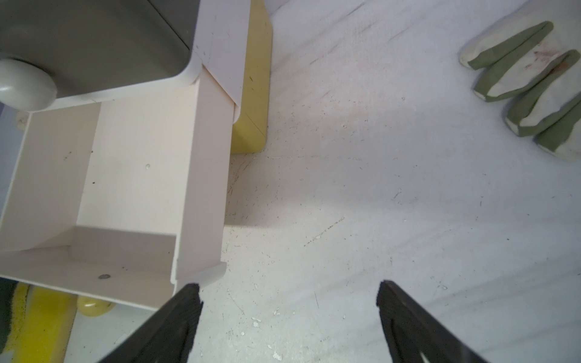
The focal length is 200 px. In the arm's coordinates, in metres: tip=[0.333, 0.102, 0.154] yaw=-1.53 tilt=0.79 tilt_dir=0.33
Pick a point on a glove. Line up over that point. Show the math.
Glove: pixel (521, 33)
Spot straight below the gripper: (322, 263)
Offset right in the picture ≈ 0.219 m
Offset up in the picture ≈ 0.221 m
Picture right, in the arm's axes = (cos(yaw), sin(yaw)) = (cos(-1.53), sin(-1.53)) = (0.041, -0.999)
Picture up, in the arm's axes = (-sin(yaw), cos(yaw)) = (0.999, 0.041)
Move = offset right × picture right + offset up × picture up = 0.219 × (0.041, -0.999) + 0.221 × (0.999, 0.041) = (0.230, -0.210) m
Target = tip + move = (0.333, 0.102) + (0.230, -0.210) = (0.563, -0.108) m
Distance to move = √(0.230² + (-0.210)²) = 0.311 m
Lined up already (within 0.02 m)? 0.311 ≥ 0.02, so no
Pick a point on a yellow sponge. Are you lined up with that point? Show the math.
Yellow sponge: pixel (49, 352)
Spot straight below the gripper: (322, 263)
Offset right in the picture ≈ -0.366 m
Offset up in the picture ≈ -0.116 m
Picture right, in the arm's axes = (cos(yaw), sin(yaw)) = (cos(-1.53), sin(-1.53)) = (0.041, -0.999)
Picture up, in the arm's axes = (-sin(yaw), cos(yaw)) = (0.999, 0.041)
Move = offset right × picture right + offset up × picture up = -0.366 × (0.041, -0.999) + (-0.116) × (0.999, 0.041) = (-0.131, 0.361) m
Target = tip + move = (0.333, 0.102) + (-0.131, 0.361) = (0.202, 0.463) m
Distance to move = √((-0.131)² + 0.361²) = 0.384 m
Lined up (within 0.02 m)? 0.384 ≥ 0.02, so no
